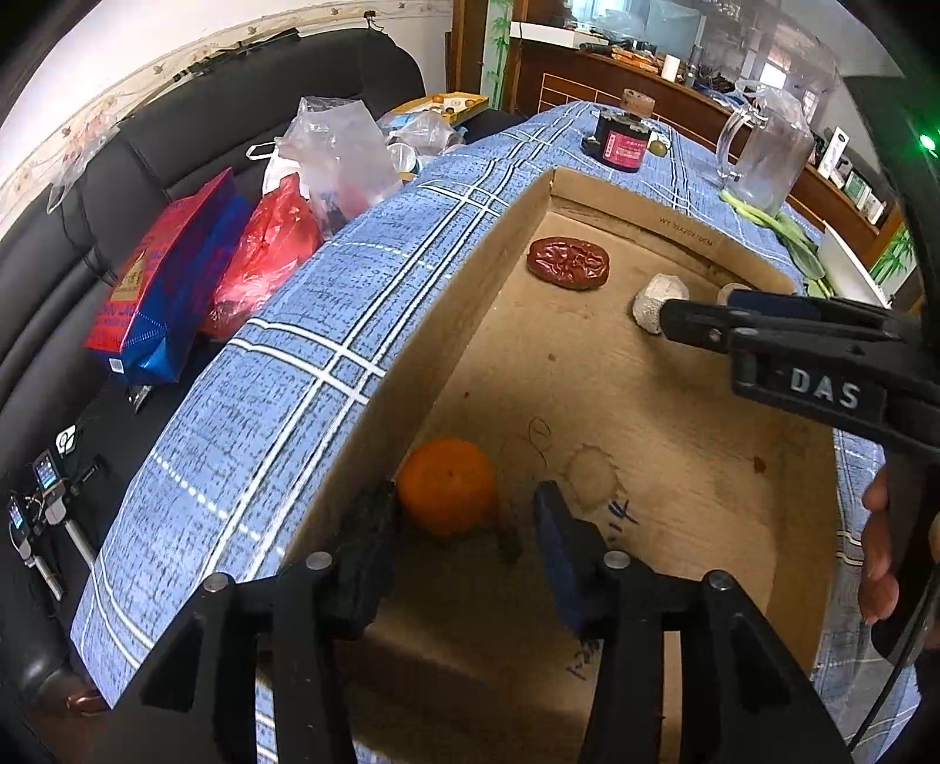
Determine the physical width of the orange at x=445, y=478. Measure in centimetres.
roughly 3.1 cm

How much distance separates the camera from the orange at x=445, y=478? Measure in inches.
roughly 4.3 in

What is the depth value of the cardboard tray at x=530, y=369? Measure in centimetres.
roughly 16.1 cm

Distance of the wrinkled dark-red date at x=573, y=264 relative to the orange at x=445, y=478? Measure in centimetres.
roughly 12.9 cm

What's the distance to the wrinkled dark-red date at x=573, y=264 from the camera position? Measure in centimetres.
roughly 17.3 cm

